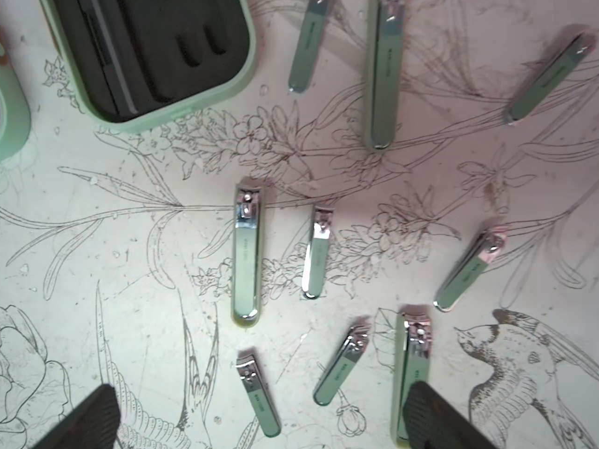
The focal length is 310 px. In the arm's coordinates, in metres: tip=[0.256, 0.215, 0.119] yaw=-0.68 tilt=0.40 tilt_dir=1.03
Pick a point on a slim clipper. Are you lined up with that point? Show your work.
Slim clipper: at (354, 345)
Going straight down, the gripper lands at: (274, 295)
Error right in the picture: about 0.050 m
Error up in the picture: about -0.025 m
Picture right, in the arm's axes = (cos(yaw), sin(yaw)) = (cos(-0.68), sin(-0.68)) = (0.778, -0.629)
Picture up, in the arm's axes = (-sin(yaw), cos(yaw)) = (0.629, 0.778)
Move = error right * picture right + error up * picture up = 0.050 * (0.778, -0.629) + (-0.025) * (0.629, 0.778) = (0.023, -0.051) m
Target = tip + move = (0.256, 0.215) + (0.023, -0.051) = (0.279, 0.164) m
Distance to move = sqrt(0.023^2 + (-0.051)^2) = 0.056 m
Lined up (within 0.02 m)? 0.056 >= 0.02, so no
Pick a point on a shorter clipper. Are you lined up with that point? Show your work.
Shorter clipper: at (245, 366)
Going straight down, the gripper lands at: (274, 295)
Error right in the picture: about -0.018 m
Error up in the picture: about -0.043 m
Picture right, in the arm's axes = (cos(yaw), sin(yaw)) = (cos(-0.68), sin(-0.68)) = (0.778, -0.629)
Picture up, in the arm's axes = (-sin(yaw), cos(yaw)) = (0.629, 0.778)
Move = error right * picture right + error up * picture up = -0.018 * (0.778, -0.629) + (-0.043) * (0.629, 0.778) = (-0.041, -0.022) m
Target = tip + move = (0.256, 0.215) + (-0.041, -0.022) = (0.215, 0.193) m
Distance to move = sqrt((-0.041)^2 + (-0.022)^2) = 0.047 m
Lined up (within 0.02 m)? 0.047 >= 0.02, so no
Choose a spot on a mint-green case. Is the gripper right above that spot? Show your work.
Mint-green case: at (205, 98)
Going straight down, the gripper lands at: (274, 295)
Error right in the picture: about -0.040 m
Error up in the picture: about 0.110 m
Picture right, in the arm's axes = (cos(yaw), sin(yaw)) = (cos(-0.68), sin(-0.68)) = (0.778, -0.629)
Picture up, in the arm's axes = (-sin(yaw), cos(yaw)) = (0.629, 0.778)
Move = error right * picture right + error up * picture up = -0.040 * (0.778, -0.629) + 0.110 * (0.629, 0.778) = (0.038, 0.111) m
Target = tip + move = (0.256, 0.215) + (0.038, 0.111) = (0.294, 0.326) m
Distance to move = sqrt(0.038^2 + 0.111^2) = 0.117 m
Lined up (within 0.02 m)? 0.117 >= 0.02, so no
